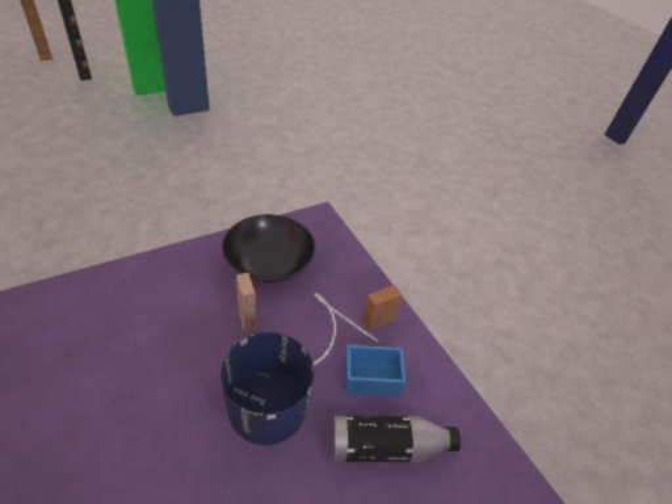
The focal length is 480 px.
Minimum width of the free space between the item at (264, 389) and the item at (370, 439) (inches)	1.4 in
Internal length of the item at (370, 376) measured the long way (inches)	2.9 in
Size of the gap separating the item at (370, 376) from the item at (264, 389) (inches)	2.1 in
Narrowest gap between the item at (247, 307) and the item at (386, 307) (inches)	6.7 in
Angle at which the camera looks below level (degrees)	45 degrees
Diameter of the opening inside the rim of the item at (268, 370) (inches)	4.5 in
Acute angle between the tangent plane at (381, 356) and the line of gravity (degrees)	3 degrees
